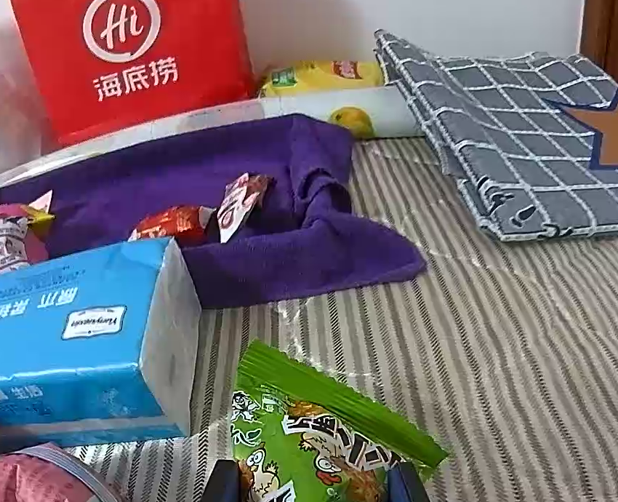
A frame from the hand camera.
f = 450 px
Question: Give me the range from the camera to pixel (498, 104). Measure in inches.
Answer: 15 inches.

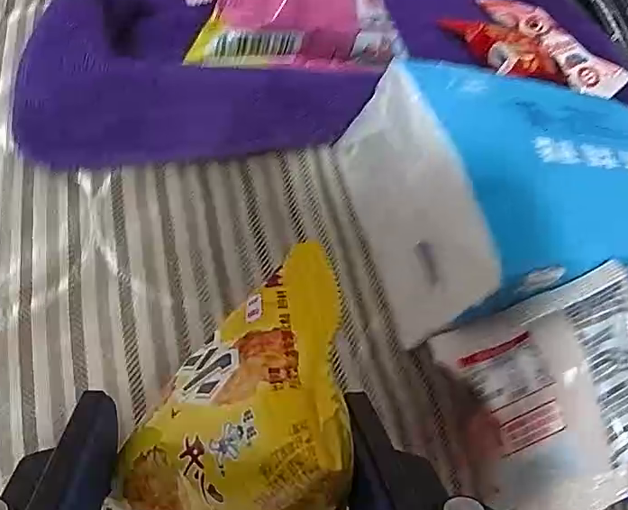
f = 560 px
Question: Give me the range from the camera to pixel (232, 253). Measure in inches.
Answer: 7 inches.

